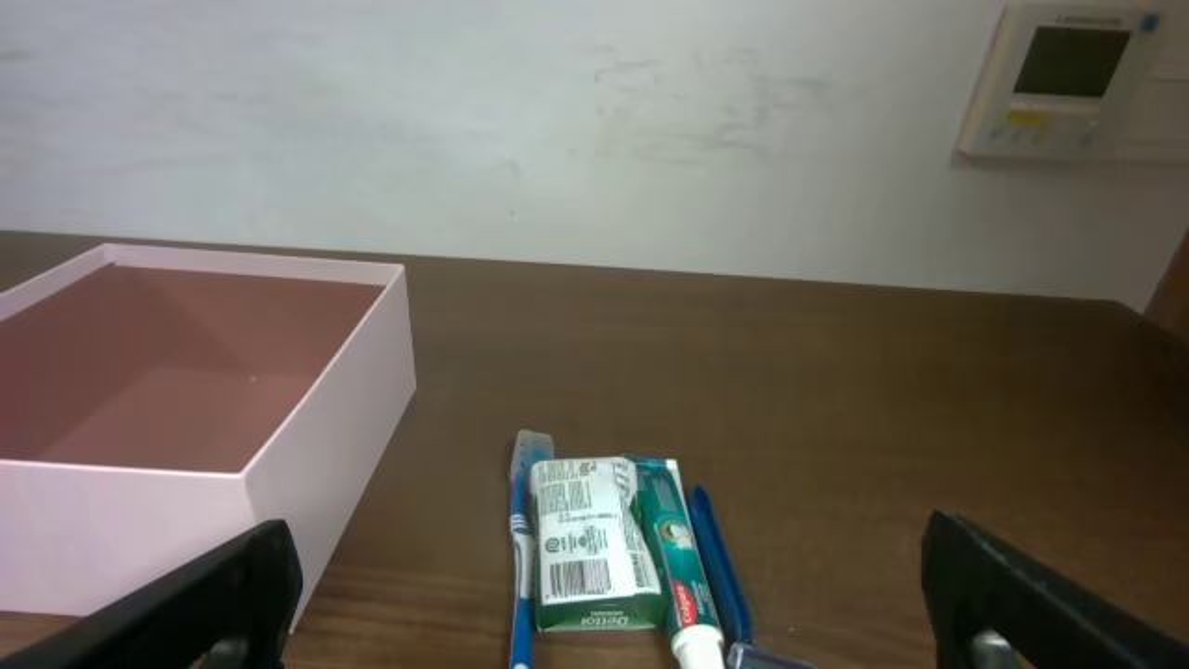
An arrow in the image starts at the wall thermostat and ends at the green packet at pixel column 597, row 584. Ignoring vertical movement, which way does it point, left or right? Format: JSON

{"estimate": "left"}

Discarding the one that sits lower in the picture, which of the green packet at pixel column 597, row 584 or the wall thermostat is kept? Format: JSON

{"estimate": "the wall thermostat"}

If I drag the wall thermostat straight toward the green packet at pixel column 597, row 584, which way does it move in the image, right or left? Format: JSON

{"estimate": "left"}

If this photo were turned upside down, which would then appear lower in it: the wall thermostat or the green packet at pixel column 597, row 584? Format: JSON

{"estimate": "the wall thermostat"}

